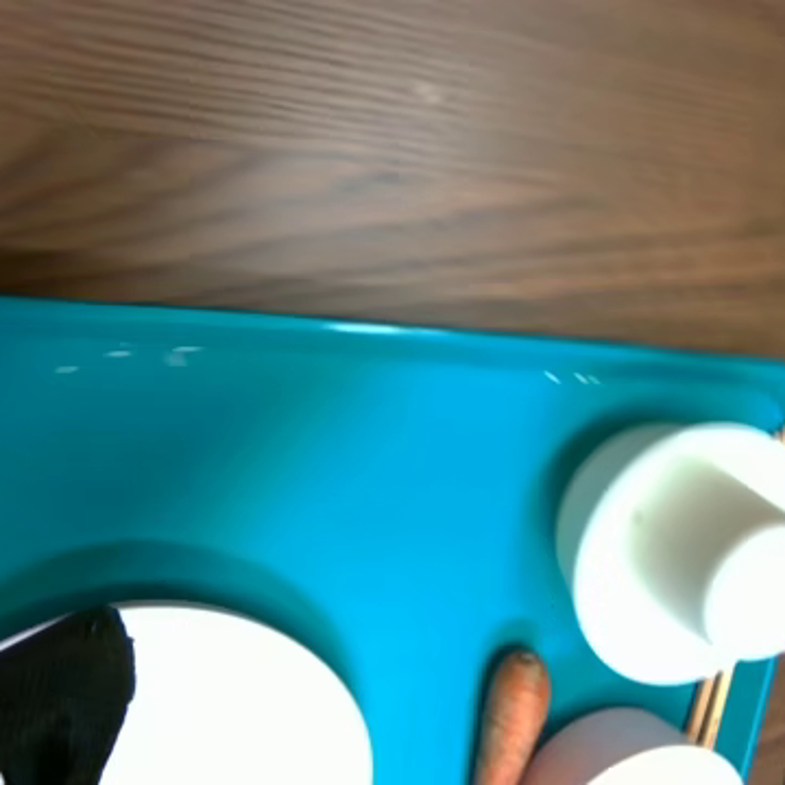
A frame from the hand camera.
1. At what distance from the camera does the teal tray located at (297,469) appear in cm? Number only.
28.7
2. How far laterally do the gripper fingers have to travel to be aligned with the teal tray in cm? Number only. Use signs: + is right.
-7.0
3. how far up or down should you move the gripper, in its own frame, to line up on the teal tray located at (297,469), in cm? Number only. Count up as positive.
-8.1
